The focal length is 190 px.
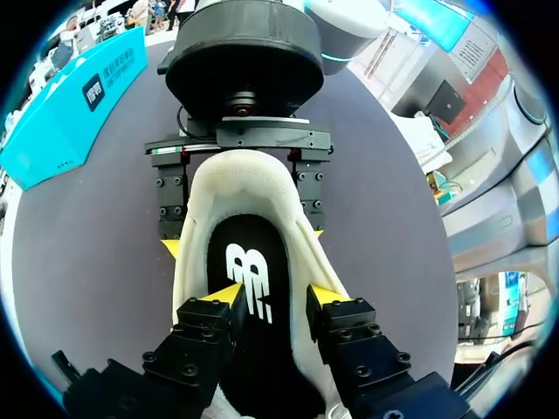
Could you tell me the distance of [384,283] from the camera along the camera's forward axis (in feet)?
0.63

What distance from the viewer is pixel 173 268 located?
0.493 ft

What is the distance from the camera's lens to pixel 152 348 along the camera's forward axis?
0.11 meters

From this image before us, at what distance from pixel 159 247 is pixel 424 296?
14.13 inches

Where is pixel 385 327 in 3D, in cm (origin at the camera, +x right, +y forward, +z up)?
(13.5, 16.9, -14.2)

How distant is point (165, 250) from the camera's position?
15.4 cm

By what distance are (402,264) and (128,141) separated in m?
0.43

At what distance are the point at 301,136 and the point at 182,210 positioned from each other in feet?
0.30

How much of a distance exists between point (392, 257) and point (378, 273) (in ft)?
0.12

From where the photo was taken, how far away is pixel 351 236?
8.11 inches

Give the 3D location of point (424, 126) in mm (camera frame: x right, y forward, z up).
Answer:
(1076, 922, 647)

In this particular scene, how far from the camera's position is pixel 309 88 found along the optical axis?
2.59 inches

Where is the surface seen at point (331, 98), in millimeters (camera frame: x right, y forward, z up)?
(114, 324, 245)

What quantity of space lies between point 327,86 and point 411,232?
358 mm

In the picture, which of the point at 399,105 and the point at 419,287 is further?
the point at 399,105

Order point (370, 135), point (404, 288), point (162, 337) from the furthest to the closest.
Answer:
1. point (370, 135)
2. point (404, 288)
3. point (162, 337)

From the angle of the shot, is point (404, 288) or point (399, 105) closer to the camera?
point (404, 288)

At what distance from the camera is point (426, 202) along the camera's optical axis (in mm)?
275

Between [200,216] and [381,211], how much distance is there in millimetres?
234

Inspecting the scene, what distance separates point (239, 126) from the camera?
10.3 centimetres

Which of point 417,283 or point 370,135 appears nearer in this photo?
point 417,283

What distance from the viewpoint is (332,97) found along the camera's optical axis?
1.073ft

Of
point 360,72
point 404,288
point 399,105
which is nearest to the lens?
point 404,288
